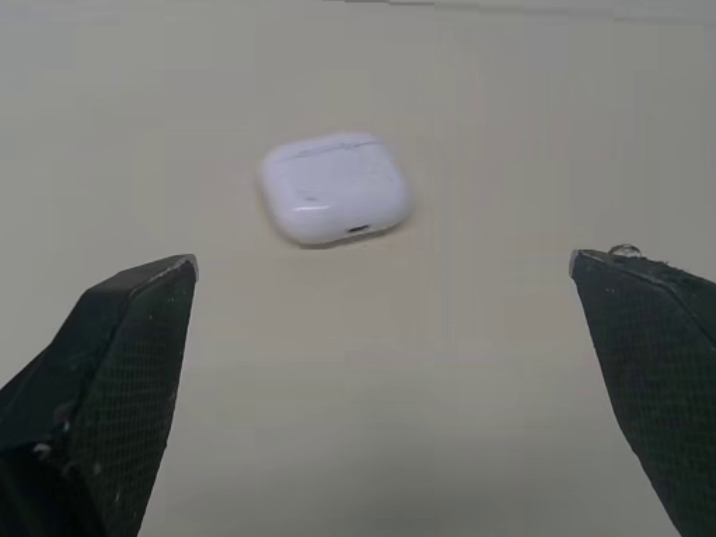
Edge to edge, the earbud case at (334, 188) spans 5 cm.
